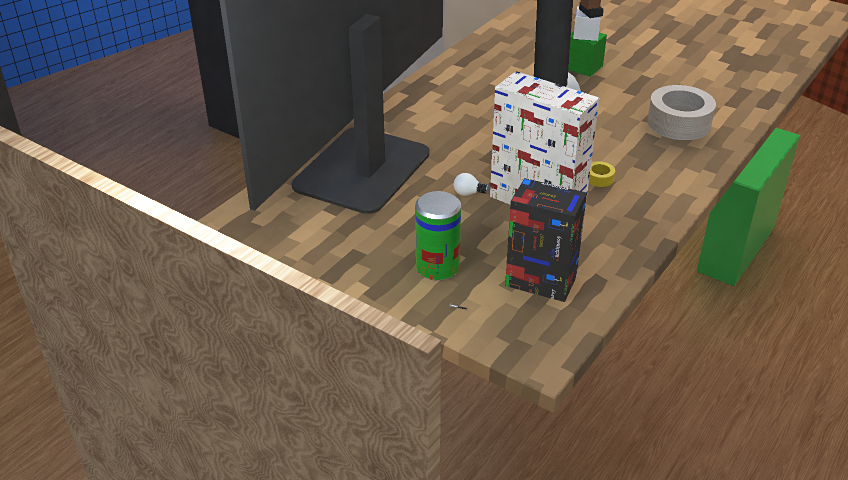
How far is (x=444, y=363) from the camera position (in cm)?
252.3

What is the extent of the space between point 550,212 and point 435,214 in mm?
163

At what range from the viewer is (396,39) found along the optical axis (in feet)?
5.309

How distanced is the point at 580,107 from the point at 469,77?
0.534 meters

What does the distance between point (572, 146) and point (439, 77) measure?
546 mm

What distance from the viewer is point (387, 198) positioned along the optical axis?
61.81 inches

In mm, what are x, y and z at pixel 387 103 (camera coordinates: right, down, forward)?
(-70, -261, 1827)

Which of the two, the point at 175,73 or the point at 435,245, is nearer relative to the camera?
the point at 435,245

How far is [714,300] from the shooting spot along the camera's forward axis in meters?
2.713

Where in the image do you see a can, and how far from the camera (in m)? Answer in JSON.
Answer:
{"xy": [437, 235], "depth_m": 1.363}

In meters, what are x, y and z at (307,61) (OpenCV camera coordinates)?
(-0.168, -0.257, 1.377)

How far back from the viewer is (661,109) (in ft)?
5.620

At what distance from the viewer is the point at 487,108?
1.811m

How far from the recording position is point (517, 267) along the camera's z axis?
4.524 feet

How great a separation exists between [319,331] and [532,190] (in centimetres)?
51.2

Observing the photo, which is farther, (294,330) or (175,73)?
(175,73)

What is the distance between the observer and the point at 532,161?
4.894 feet

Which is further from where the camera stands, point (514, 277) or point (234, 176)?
point (234, 176)
